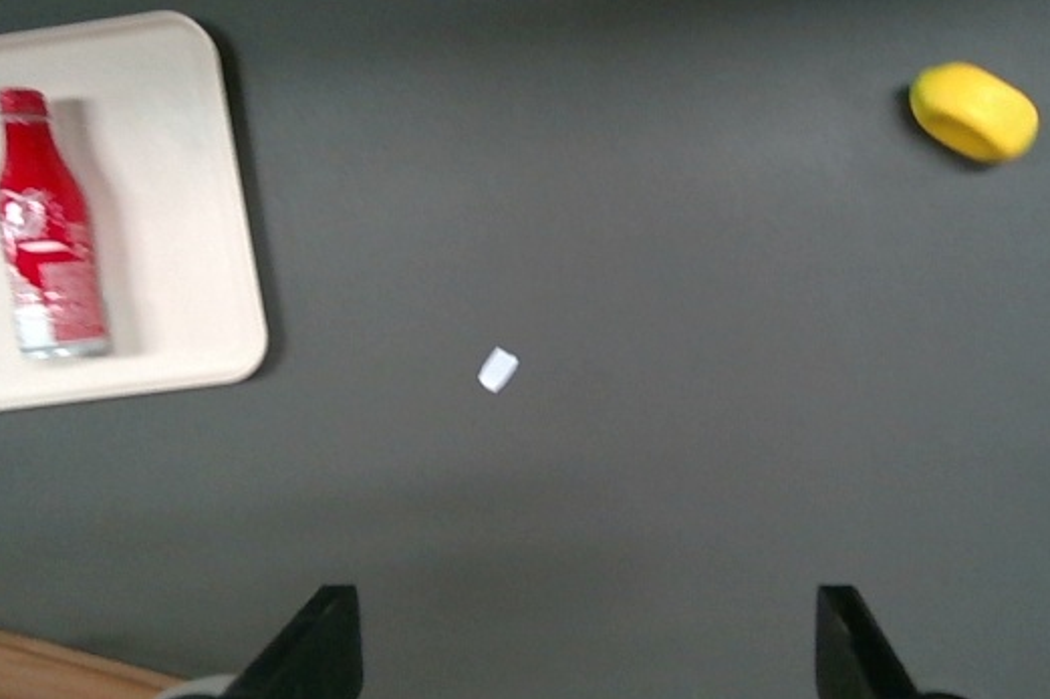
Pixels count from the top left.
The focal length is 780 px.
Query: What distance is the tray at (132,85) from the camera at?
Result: 22.3 in
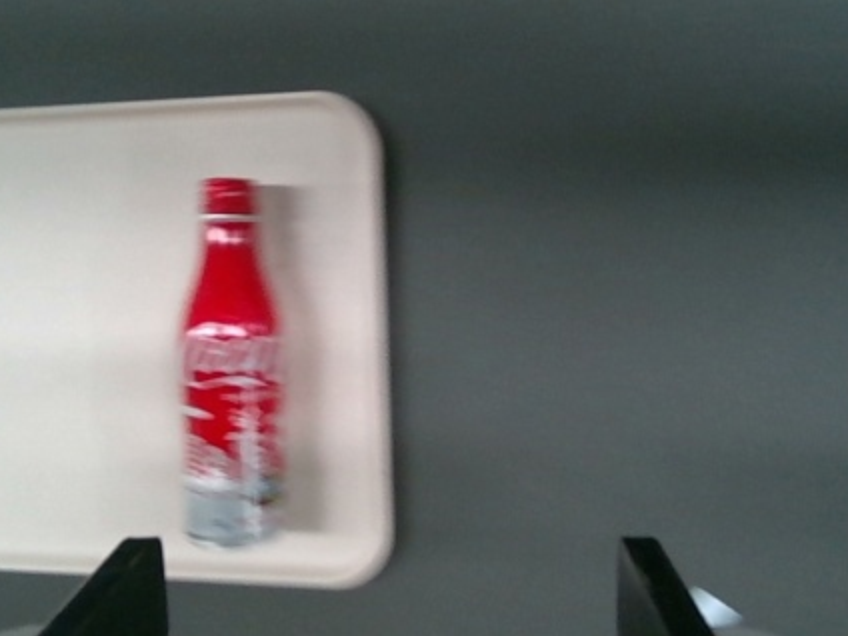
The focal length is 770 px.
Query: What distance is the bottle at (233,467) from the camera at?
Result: 15.9 in
